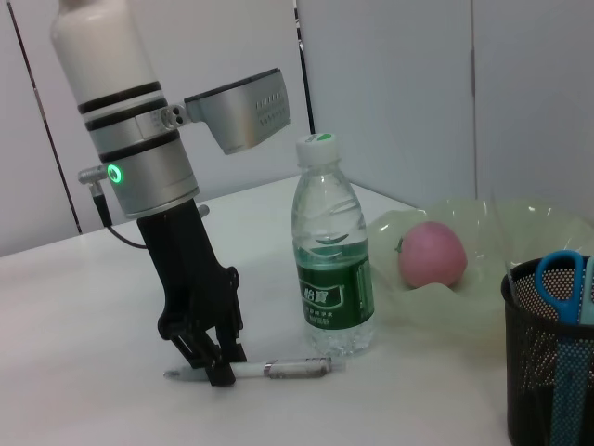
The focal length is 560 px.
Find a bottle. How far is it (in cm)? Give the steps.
Position in the image: (330, 250)
Edge pixels: (317, 134), (343, 355)
Size in pixels = sqrt((343 - 317)^2 + (355 - 134)^2) = 223 px
True size ≈ 18.5 cm
Distance from the camera = focal length * true size / size in pixels = 560 * 18.5 / 223 = 46.5 cm
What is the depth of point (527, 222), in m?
0.56
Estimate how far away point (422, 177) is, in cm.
72.9
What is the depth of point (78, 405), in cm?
45.4
